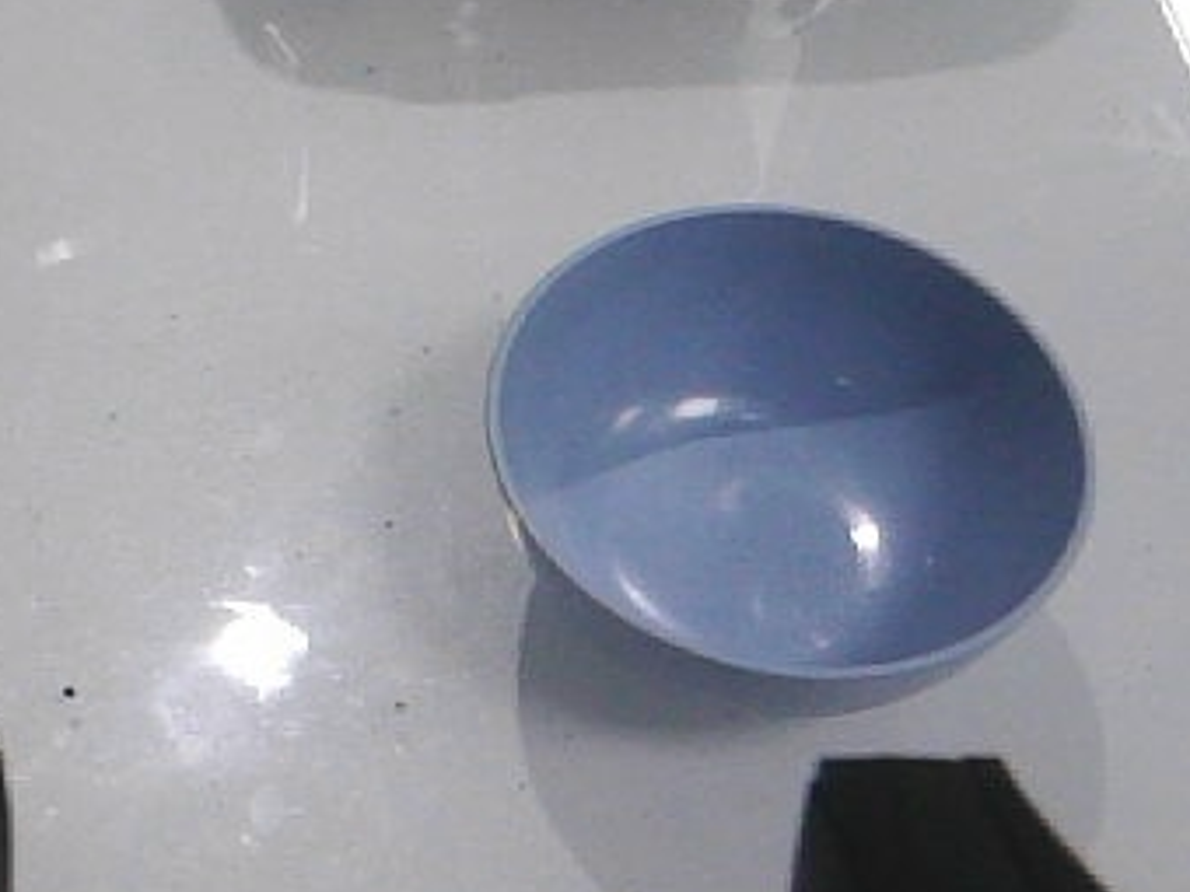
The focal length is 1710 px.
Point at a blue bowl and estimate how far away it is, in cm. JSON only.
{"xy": [785, 442], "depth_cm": 44.3}
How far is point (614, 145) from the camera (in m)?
0.52
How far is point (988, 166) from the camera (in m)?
0.52
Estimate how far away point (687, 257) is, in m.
0.43
